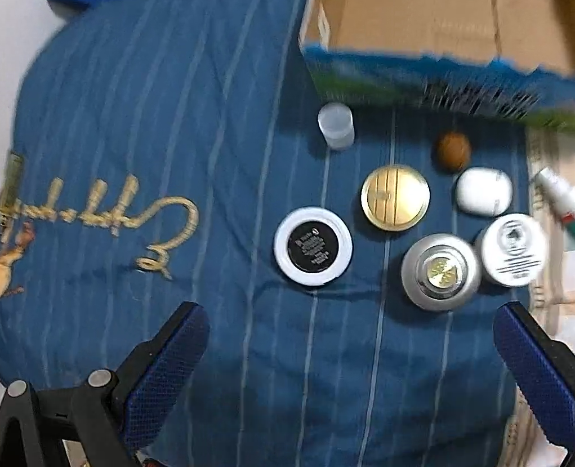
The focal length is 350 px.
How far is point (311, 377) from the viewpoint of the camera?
31.5 cm

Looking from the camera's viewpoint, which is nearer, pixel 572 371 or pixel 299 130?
pixel 572 371

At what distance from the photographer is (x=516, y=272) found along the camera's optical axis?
9.97 inches

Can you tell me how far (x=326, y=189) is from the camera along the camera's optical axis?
33.6 centimetres

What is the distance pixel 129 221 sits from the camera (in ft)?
1.286

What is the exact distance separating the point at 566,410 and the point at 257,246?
0.306m

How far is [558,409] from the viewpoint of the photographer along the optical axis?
0.060 meters

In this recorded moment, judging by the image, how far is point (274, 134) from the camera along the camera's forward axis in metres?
0.358

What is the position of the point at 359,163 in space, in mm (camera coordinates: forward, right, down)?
(331, 70, -69)

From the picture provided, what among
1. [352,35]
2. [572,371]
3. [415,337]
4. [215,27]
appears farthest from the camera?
[215,27]

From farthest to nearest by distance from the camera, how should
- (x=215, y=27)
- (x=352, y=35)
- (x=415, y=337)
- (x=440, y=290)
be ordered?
1. (x=215, y=27)
2. (x=352, y=35)
3. (x=415, y=337)
4. (x=440, y=290)

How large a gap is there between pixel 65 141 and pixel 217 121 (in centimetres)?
26.1

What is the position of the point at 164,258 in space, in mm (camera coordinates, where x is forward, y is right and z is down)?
(372, -140, 29)

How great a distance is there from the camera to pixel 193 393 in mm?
343

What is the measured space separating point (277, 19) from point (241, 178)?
216 millimetres

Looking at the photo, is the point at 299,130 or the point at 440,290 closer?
the point at 440,290

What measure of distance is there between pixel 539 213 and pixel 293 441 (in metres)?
0.342

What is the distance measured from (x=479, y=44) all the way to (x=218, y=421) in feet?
1.690

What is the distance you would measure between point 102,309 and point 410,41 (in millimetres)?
493

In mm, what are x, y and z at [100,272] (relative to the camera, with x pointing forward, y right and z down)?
(395, -242, 54)

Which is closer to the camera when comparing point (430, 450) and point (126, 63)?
point (430, 450)

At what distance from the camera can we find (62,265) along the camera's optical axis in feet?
1.355

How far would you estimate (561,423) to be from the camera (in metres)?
0.057
